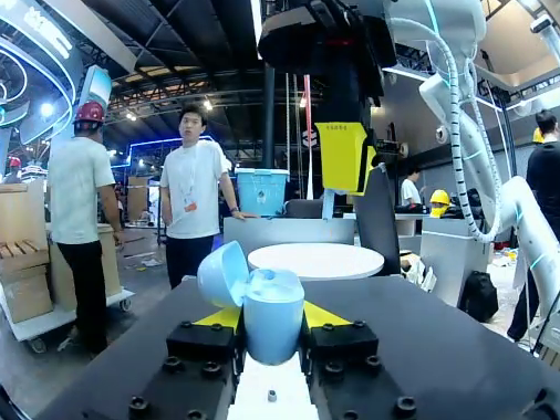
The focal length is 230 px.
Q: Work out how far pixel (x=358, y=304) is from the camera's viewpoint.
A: 18.9 in
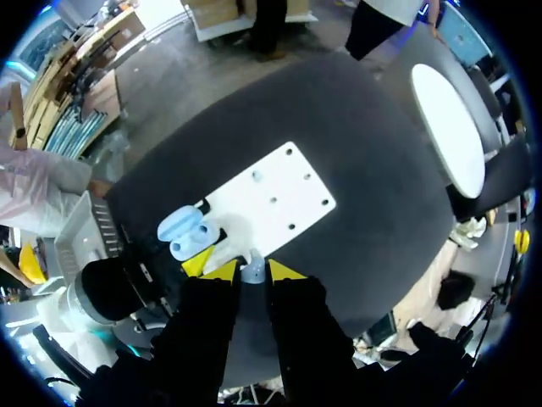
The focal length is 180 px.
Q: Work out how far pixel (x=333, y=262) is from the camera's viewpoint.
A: 12.9 in
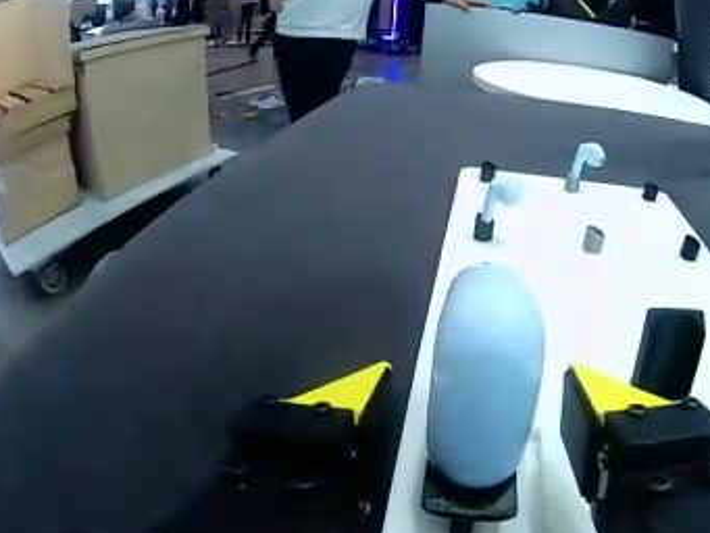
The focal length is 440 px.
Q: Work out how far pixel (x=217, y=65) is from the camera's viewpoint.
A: 188.4 in
